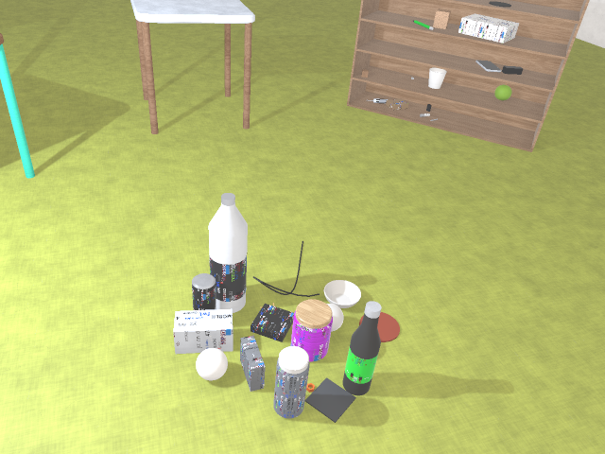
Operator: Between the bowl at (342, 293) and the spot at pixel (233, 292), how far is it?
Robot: About 30.0cm
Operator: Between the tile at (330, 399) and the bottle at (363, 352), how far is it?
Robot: About 14.1cm
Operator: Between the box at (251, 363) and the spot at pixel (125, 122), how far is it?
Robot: About 144.2cm
